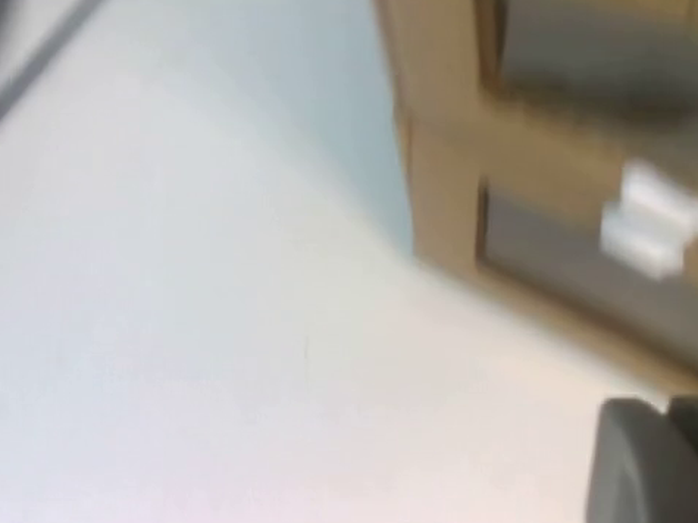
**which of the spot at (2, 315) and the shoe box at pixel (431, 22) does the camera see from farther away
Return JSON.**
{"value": "spot at (2, 315)"}

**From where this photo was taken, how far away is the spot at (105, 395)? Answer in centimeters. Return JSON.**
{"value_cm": 57.5}

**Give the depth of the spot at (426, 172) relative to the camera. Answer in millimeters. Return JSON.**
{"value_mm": 478}

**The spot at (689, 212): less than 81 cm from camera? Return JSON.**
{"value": true}

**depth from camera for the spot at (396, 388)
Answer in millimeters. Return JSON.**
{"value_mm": 543}

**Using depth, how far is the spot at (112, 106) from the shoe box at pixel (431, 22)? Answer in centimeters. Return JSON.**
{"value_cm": 43.6}

